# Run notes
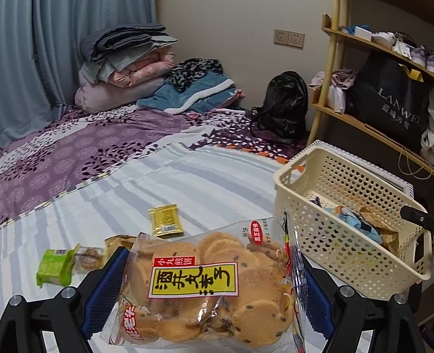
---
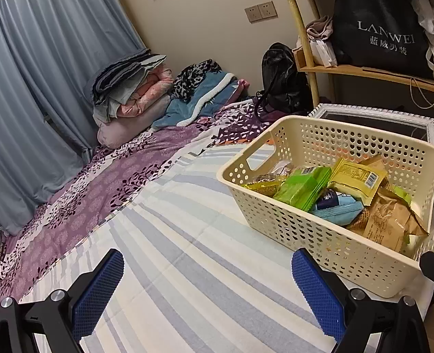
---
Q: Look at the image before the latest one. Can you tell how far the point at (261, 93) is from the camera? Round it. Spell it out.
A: one hundred sixteen centimetres
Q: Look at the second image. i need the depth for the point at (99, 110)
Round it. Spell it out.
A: one hundred twenty-three centimetres
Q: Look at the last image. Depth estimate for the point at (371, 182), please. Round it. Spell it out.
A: nineteen centimetres
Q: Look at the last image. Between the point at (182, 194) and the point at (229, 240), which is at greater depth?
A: the point at (182, 194)
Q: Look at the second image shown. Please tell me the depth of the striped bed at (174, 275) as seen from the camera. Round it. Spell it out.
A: thirty centimetres
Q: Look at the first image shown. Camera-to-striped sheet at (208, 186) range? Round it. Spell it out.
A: forty-five centimetres
